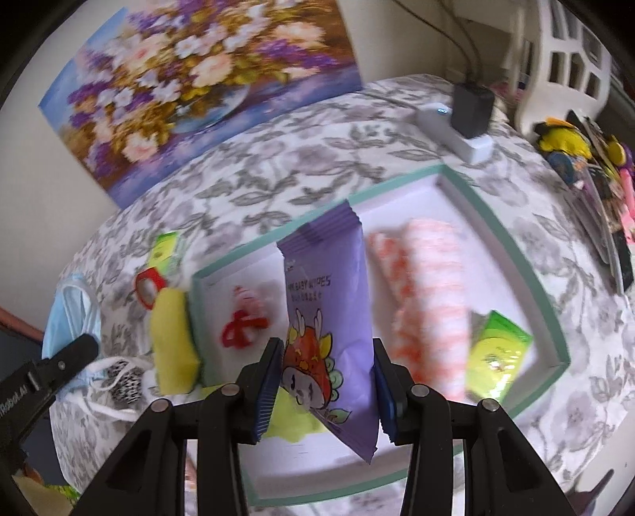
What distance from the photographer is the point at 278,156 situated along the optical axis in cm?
31.7

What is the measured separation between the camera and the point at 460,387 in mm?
118

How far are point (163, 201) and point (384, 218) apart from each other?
0.39 m

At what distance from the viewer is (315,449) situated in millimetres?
168

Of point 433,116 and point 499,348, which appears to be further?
point 433,116

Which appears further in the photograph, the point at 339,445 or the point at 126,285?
the point at 126,285

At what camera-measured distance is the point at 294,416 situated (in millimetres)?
173

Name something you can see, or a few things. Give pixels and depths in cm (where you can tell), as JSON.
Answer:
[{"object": "baby wipes pack", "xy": [330, 318], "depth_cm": 8.4}, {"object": "tray", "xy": [550, 316]}]

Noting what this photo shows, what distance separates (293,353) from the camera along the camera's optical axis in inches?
4.10

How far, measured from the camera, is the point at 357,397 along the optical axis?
0.265 feet

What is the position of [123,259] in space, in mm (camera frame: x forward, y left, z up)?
(341, 368, 37)

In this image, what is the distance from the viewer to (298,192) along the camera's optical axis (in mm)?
280

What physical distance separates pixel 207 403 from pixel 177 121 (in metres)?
0.48

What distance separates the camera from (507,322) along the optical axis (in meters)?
0.15

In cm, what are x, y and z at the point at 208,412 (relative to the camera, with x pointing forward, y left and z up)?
(6.2, 3.5, -4.1)

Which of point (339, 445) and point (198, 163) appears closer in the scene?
point (339, 445)

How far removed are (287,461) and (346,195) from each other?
27.5 cm

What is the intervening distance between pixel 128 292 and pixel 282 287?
0.28m
